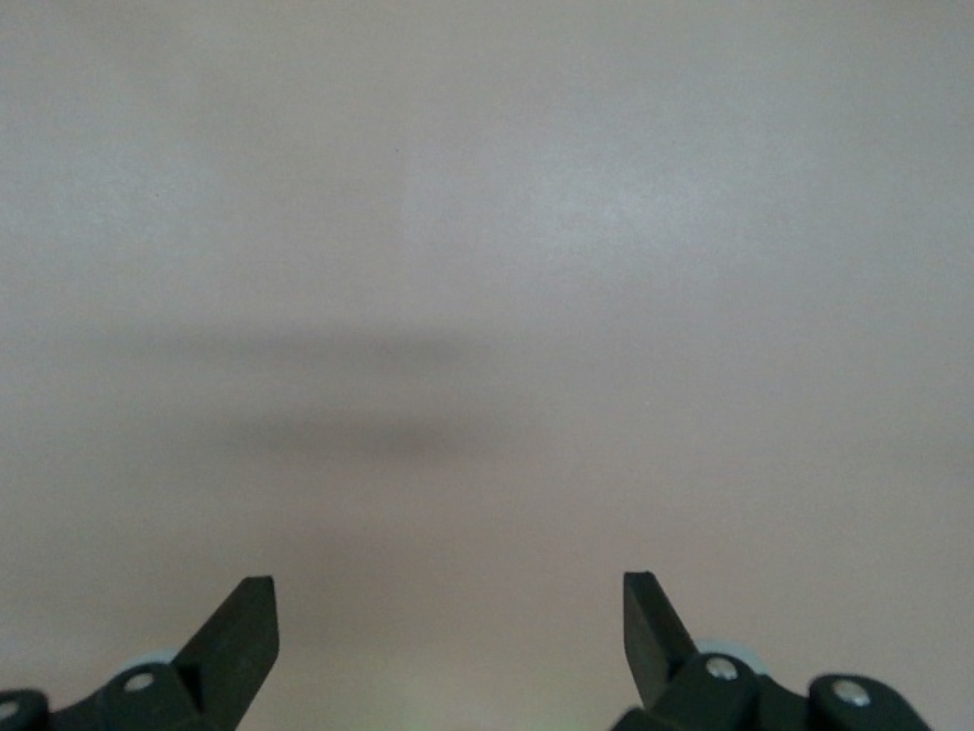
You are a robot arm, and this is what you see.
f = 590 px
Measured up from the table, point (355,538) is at 0 cm.
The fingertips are 44 cm off the table.
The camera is 59 cm above the table.
